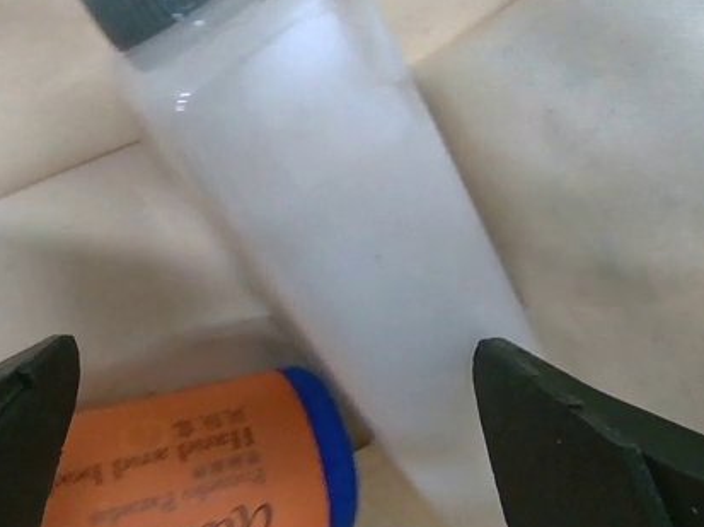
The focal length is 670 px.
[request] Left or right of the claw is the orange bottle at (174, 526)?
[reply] left
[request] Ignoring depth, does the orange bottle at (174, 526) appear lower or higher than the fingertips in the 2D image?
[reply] lower
